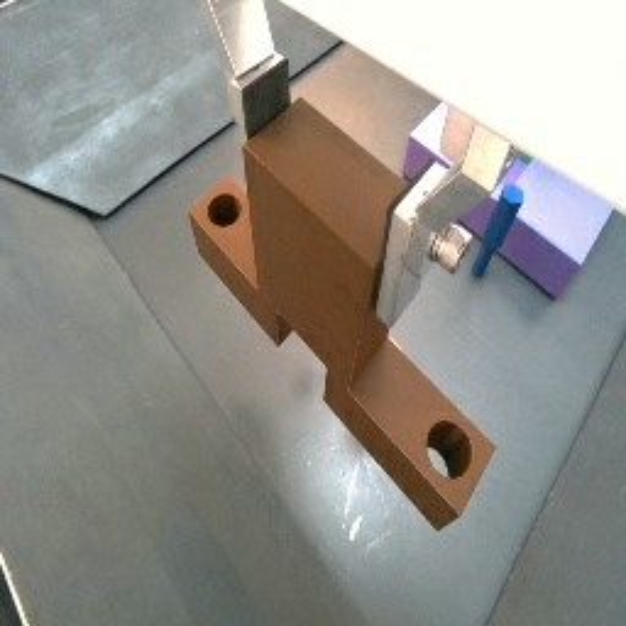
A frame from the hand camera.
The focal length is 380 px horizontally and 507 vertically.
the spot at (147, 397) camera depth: 35 cm
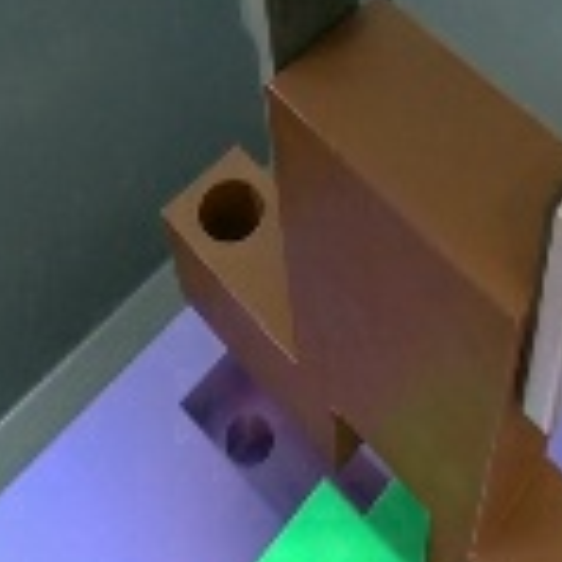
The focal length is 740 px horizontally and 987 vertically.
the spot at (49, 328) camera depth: 34 cm
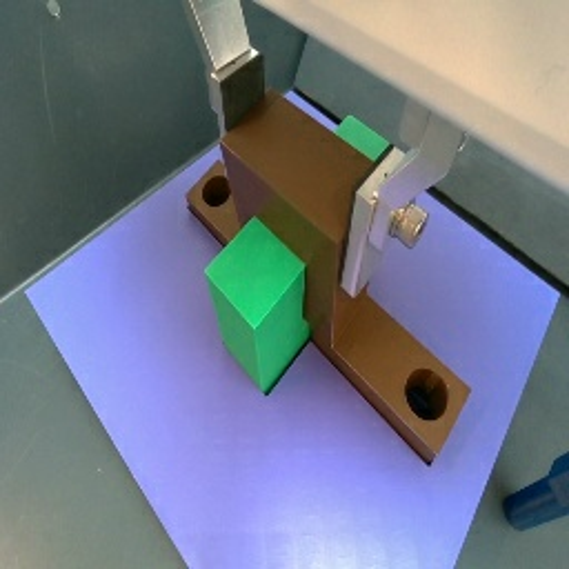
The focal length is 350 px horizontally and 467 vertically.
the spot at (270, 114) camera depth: 14 cm
